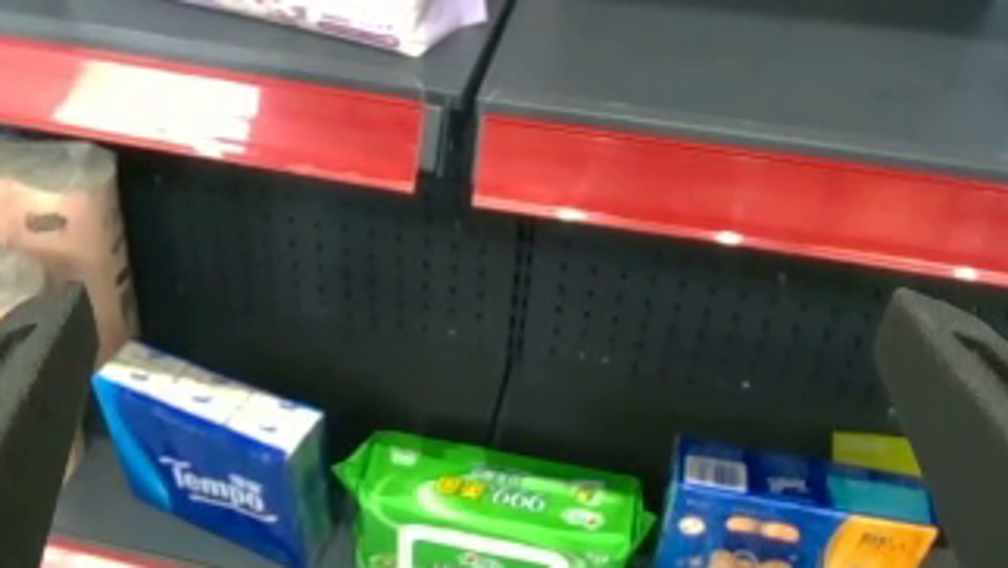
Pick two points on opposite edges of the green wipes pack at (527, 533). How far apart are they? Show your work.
Actual span ≈ 17.2 cm
Edge pixels: (360, 501), (633, 554)
Span in pixels = √((633 - 360)² + (554 - 501)²) = 278 px
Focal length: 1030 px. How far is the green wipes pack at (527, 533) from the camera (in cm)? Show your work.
Distance = focal length · actual span / span in pixels = 1030 · 17.2 / 278 = 63.7 cm
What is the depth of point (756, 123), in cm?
41.9
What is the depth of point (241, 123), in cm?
45.0
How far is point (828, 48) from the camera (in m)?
0.47
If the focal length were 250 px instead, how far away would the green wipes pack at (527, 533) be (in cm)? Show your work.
Distance = focal length · actual span / span in pixels = 250 · 17.2 / 278 = 15.5 cm
